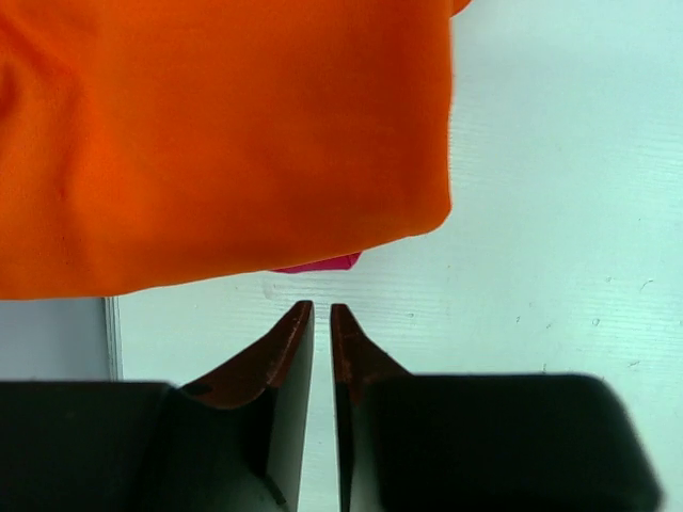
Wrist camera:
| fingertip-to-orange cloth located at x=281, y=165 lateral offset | left by 1.5 centimeters |
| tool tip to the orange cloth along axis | 4.3 centimeters |
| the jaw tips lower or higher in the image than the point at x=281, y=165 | lower |
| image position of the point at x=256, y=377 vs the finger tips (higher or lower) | lower |
